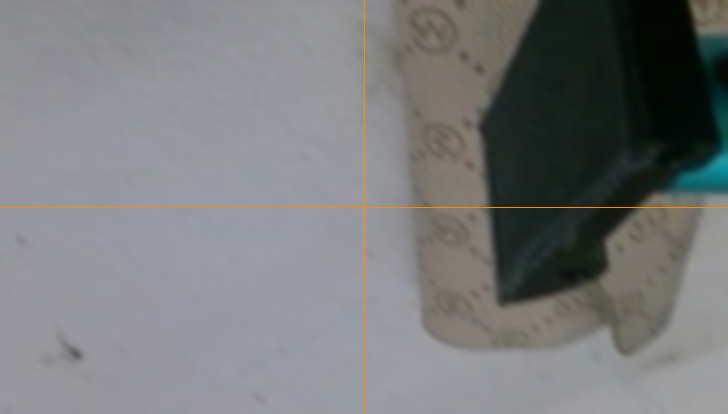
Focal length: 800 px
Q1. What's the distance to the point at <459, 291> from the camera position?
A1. around 19 centimetres

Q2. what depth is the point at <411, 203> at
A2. around 20 centimetres

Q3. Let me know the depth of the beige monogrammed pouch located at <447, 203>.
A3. around 17 centimetres

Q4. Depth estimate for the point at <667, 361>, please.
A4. around 25 centimetres

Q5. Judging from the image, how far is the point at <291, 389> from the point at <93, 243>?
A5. around 8 centimetres

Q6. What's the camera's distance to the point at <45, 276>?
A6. around 20 centimetres

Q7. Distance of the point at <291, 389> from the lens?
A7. around 24 centimetres

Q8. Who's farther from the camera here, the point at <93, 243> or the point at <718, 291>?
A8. the point at <718, 291>

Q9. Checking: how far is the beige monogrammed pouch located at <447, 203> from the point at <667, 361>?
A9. around 12 centimetres

